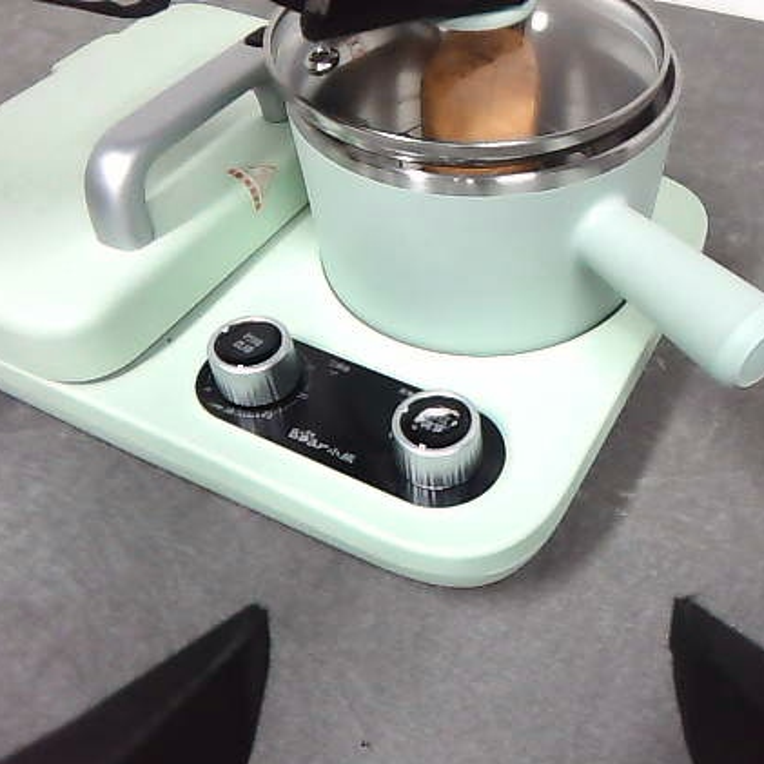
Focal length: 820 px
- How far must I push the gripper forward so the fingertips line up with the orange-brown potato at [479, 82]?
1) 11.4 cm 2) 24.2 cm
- 2) 24.2 cm
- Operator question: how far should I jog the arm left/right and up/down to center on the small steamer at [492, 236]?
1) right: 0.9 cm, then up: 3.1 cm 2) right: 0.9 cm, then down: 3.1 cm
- 1) right: 0.9 cm, then up: 3.1 cm
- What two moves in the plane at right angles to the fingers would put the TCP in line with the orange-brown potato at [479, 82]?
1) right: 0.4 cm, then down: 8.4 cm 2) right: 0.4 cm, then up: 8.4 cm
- 2) right: 0.4 cm, then up: 8.4 cm
